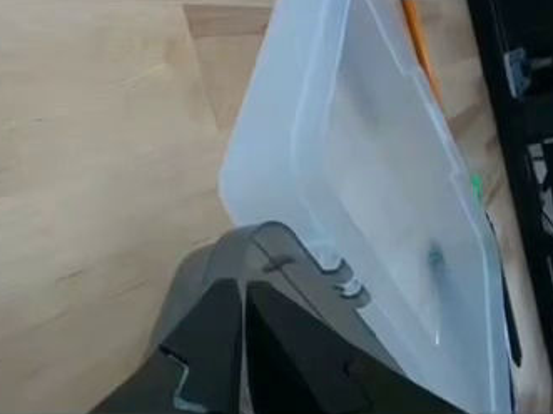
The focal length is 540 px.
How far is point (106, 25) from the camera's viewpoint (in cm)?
15.7

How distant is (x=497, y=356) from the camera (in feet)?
0.997

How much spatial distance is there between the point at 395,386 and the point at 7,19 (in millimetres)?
122

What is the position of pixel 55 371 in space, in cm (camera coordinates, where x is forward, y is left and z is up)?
(12.0, 5.2, -3.9)

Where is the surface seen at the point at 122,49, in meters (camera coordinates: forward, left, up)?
(0.162, 0.047, 0.049)

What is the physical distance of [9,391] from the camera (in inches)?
4.31

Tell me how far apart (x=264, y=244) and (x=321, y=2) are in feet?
0.310

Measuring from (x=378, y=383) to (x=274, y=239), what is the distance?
0.243 feet

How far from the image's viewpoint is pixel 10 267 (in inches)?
4.57

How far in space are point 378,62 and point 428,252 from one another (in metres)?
0.120

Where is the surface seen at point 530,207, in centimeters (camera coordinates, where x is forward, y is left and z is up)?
(68.1, -29.2, -0.1)

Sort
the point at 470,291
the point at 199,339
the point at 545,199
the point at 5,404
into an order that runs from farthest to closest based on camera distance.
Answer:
the point at 545,199, the point at 470,291, the point at 5,404, the point at 199,339

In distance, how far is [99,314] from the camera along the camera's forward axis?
0.439ft

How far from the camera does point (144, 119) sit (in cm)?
16.4

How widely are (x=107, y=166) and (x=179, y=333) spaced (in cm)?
8.2

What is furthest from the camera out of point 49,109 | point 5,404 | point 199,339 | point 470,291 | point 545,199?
point 545,199

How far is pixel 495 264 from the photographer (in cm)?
35.3

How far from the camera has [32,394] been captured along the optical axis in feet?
0.373

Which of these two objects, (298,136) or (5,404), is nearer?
(5,404)

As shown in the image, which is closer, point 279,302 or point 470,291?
point 279,302

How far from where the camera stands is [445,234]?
0.336 meters

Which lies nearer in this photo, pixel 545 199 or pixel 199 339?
pixel 199 339

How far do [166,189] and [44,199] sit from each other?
0.145 feet
